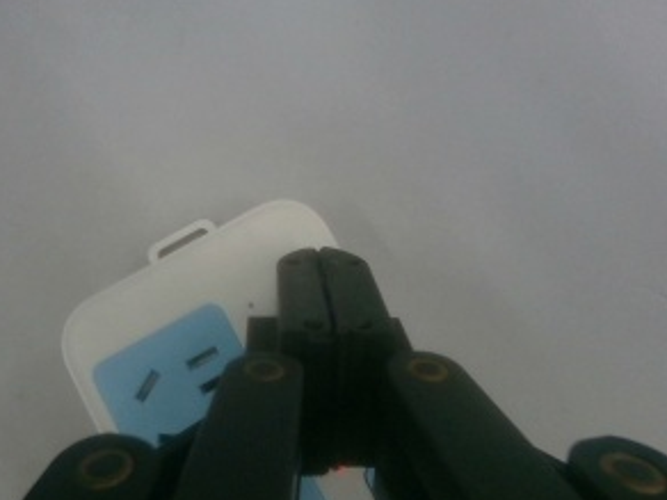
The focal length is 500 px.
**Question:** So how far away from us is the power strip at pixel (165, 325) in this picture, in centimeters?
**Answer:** In camera coordinates, the power strip at pixel (165, 325) has a depth of 11.2 centimeters.

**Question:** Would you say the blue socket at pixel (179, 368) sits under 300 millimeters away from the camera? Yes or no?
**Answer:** yes

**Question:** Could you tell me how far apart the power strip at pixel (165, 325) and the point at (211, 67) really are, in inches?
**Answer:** The direct distance between the power strip at pixel (165, 325) and the point at (211, 67) works out to 3.3 inches.

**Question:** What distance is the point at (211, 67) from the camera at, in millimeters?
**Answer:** The point at (211, 67) is at a depth of 150 millimeters.

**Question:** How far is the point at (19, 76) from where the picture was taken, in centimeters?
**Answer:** From the viewpoint of this photo, the point at (19, 76) is 14.3 centimeters away.

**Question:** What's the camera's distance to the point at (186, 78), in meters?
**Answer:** The estimated depth of the point at (186, 78) from the camera is 0.148 meters.

